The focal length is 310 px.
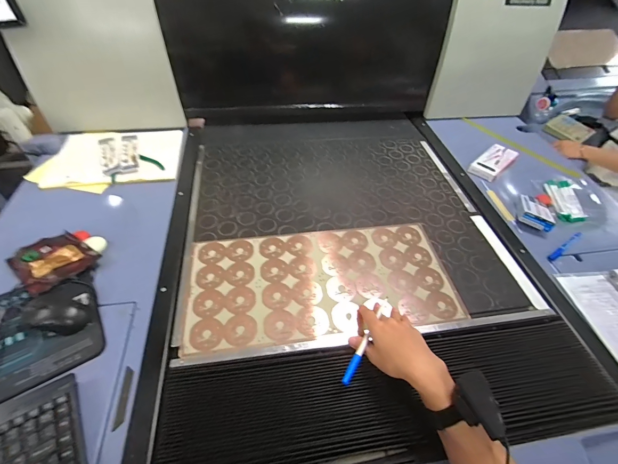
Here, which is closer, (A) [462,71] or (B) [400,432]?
(B) [400,432]

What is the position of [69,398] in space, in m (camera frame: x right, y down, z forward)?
(-0.338, 0.235, 0.438)

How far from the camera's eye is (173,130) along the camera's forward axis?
0.953m

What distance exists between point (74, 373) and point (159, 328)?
127 mm

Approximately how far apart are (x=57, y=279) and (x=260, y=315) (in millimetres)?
384

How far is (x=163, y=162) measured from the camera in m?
0.828

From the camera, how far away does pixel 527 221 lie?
726 mm

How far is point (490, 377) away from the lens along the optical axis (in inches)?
20.52

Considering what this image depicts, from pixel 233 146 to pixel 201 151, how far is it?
0.296 ft

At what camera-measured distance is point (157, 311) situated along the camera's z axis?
1.837 feet

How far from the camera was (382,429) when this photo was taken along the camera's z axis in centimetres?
45.8

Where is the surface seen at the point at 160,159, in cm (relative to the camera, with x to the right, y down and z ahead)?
(-39.8, -19.4, 83.1)

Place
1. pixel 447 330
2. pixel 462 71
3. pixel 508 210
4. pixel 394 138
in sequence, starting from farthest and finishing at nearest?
pixel 462 71 > pixel 394 138 > pixel 508 210 > pixel 447 330

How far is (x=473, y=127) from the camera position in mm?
1025

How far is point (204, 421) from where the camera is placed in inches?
17.77

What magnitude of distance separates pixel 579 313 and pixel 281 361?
57.1cm

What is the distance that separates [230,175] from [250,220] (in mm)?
180

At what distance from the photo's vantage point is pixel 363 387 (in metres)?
0.489

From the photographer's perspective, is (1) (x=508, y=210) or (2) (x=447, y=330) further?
(1) (x=508, y=210)

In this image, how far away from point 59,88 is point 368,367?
3.392 feet

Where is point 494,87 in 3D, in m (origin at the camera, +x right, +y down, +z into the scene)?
(0.661, -0.513, 1.107)

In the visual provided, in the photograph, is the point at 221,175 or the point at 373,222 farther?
the point at 221,175

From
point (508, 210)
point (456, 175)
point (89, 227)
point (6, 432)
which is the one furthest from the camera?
point (456, 175)
